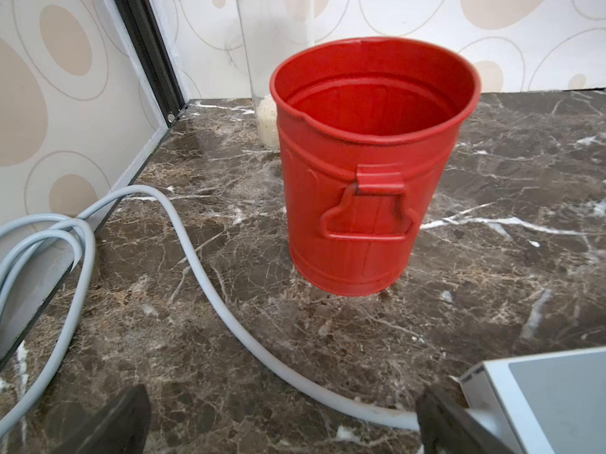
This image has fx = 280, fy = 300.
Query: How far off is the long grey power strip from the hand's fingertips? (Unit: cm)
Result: 12.9
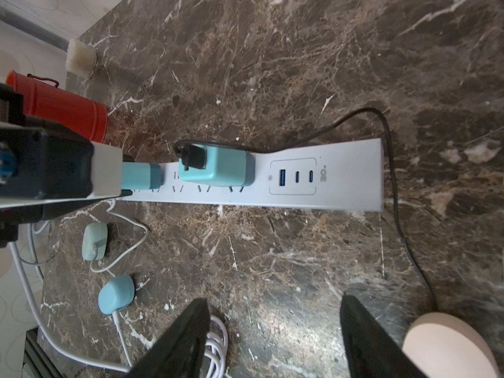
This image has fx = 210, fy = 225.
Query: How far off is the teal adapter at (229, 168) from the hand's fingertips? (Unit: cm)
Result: 9.1
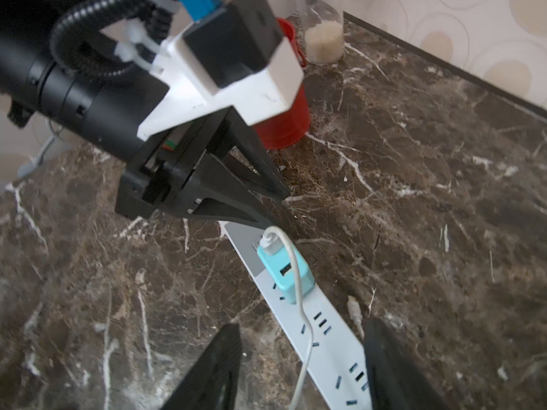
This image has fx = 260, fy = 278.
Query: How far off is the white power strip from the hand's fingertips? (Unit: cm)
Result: 12.8
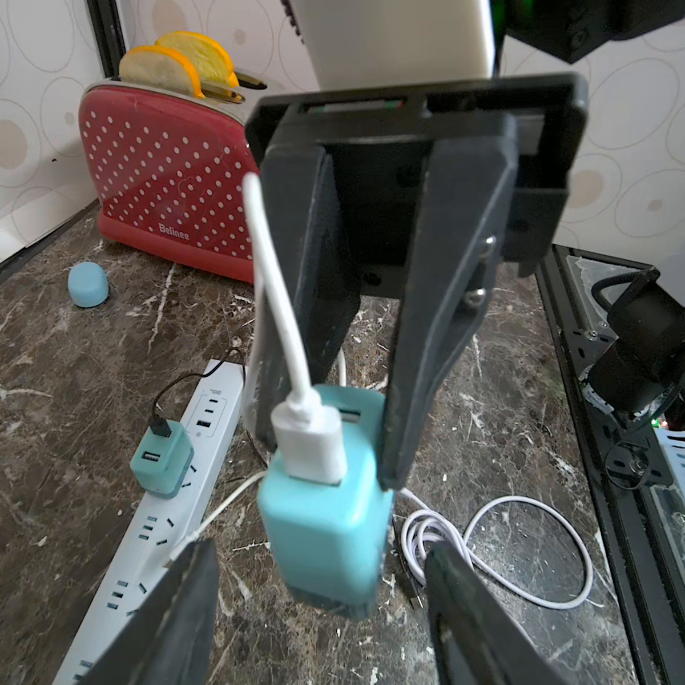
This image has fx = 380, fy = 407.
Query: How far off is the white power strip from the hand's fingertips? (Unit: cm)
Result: 24.2
